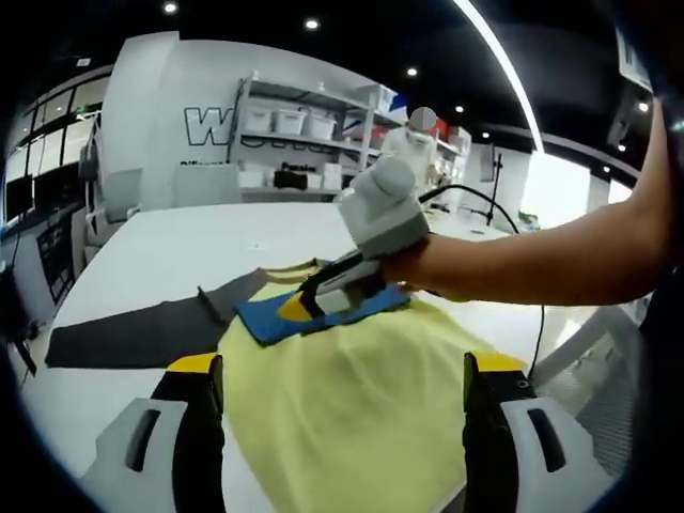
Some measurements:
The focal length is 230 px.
Pixel (230, 393) is how far from the camera?
0.17 meters.

Let me know whether pixel (363, 313) is farther from the camera than 0.25 meters.
Yep.

Pixel (515, 176) and pixel (381, 110): which is further from the camera?
Pixel (515, 176).

Determine whether pixel (447, 223) is located at a distance greater than 0.71 meters from the camera.
Yep.

Estimate how far from the lens pixel (234, 192) is.
1.28 meters.

What depth would a depth sensor at the camera report for pixel (502, 271)?
0.15 meters.

